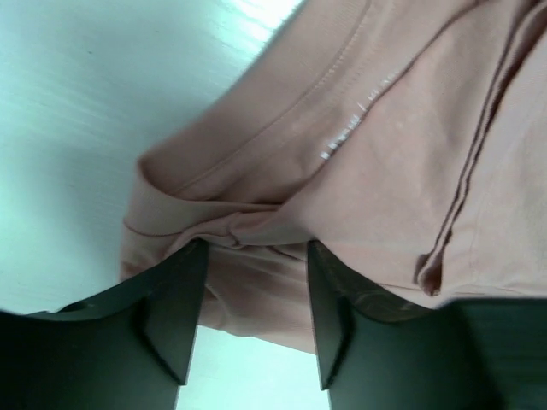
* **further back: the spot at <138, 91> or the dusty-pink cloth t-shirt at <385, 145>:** the dusty-pink cloth t-shirt at <385, 145>
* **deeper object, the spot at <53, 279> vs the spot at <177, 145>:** the spot at <53, 279>
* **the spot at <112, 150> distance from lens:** 12 centimetres
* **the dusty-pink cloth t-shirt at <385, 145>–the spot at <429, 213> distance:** 4 centimetres
